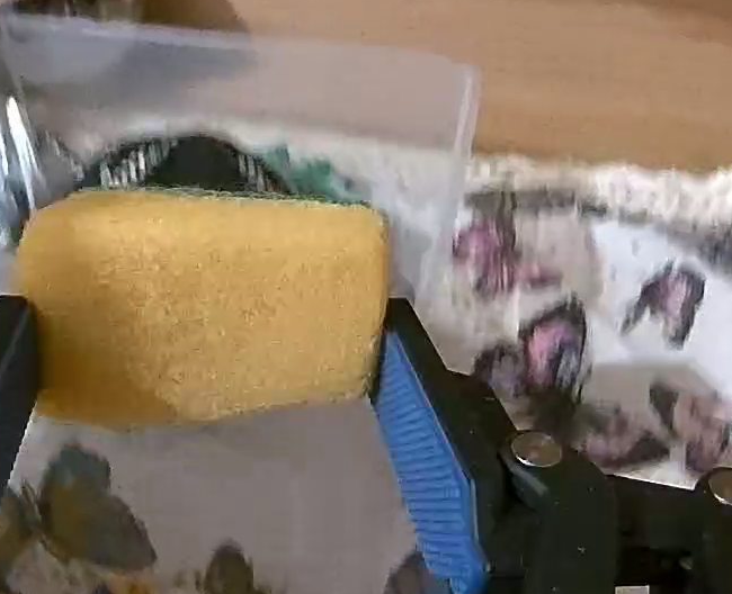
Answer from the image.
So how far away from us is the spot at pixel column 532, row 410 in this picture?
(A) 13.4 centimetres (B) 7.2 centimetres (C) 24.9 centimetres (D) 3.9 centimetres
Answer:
(C) 24.9 centimetres
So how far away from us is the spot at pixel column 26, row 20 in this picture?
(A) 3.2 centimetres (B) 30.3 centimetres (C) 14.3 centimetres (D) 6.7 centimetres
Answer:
(B) 30.3 centimetres
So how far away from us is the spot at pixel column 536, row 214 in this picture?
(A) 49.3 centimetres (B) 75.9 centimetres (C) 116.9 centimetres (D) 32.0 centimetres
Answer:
(D) 32.0 centimetres
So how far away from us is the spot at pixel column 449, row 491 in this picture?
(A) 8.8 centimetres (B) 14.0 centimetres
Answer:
(A) 8.8 centimetres
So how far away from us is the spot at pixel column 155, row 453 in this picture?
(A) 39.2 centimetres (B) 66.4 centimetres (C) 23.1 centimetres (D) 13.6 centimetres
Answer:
(C) 23.1 centimetres
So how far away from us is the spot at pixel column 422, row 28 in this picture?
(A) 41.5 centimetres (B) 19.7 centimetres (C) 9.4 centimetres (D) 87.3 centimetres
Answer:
(A) 41.5 centimetres
